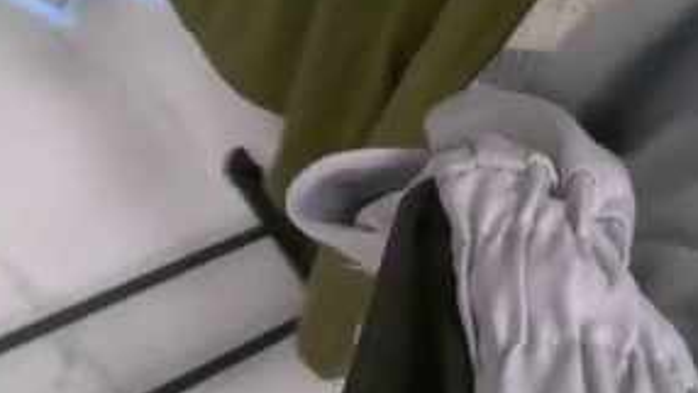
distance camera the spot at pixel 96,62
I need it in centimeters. The depth is 124.4 cm.
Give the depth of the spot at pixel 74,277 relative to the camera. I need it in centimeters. Roughly 102.6 cm from the viewpoint.
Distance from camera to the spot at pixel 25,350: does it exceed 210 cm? No.
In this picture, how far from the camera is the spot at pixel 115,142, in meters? 1.162 m, roughly.
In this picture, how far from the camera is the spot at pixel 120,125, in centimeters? Estimated at 118.1 cm.
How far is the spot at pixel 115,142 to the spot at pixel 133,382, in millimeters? approx 368 mm
